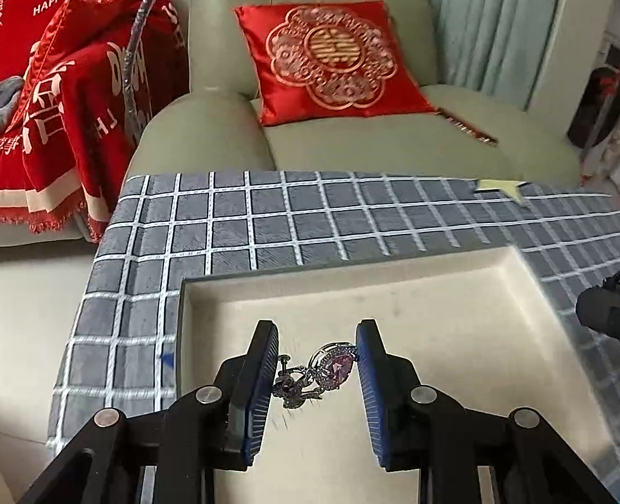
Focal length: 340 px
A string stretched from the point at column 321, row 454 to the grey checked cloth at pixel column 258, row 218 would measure 0.224 metres.
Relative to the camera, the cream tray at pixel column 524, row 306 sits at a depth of 0.267 metres.
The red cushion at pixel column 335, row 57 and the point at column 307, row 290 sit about 0.638 metres from each other.
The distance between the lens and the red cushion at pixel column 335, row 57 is 0.688 metres.
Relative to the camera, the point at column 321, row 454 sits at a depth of 0.186 metres.
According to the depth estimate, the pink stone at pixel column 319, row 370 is 0.122 metres from the camera.
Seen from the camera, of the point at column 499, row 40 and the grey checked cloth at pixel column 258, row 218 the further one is the point at column 499, row 40.
